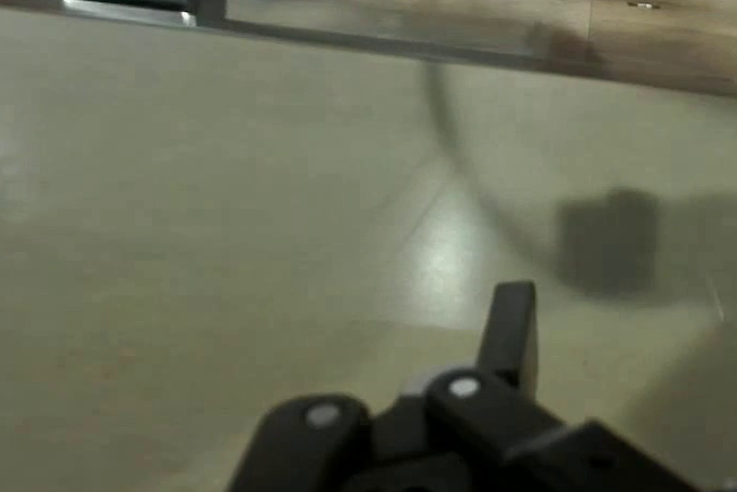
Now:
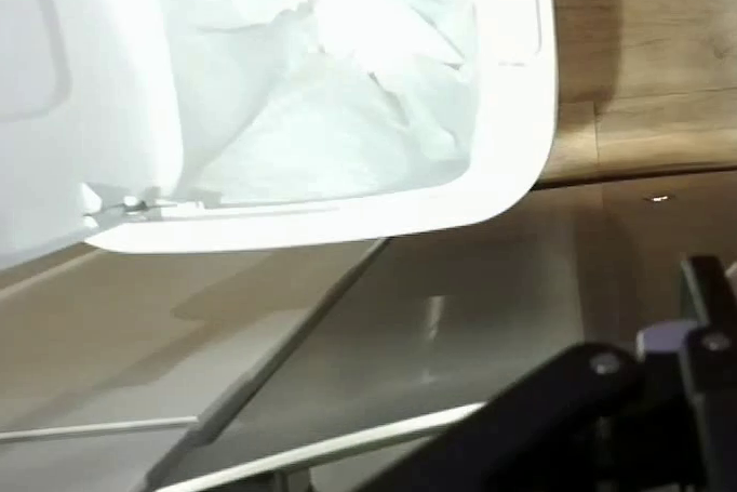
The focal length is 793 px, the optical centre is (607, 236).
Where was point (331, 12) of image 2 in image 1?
out of view
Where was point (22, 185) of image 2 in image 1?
out of view
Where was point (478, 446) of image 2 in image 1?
on the gripper
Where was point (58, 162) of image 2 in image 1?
out of view
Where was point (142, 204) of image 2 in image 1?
out of view
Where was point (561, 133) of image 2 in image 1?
out of view
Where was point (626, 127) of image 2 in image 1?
out of view
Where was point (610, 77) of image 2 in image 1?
out of view
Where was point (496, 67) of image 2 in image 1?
out of view
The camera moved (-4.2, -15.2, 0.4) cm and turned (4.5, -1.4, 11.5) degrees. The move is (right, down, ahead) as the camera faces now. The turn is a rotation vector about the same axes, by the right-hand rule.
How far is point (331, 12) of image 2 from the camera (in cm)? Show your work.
Match in image 1: out of view, so can't triangulate
Estimated depth ≈ 83.4 cm
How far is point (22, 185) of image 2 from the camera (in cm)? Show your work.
Match in image 1: out of view, so can't triangulate
Estimated depth ≈ 49.3 cm
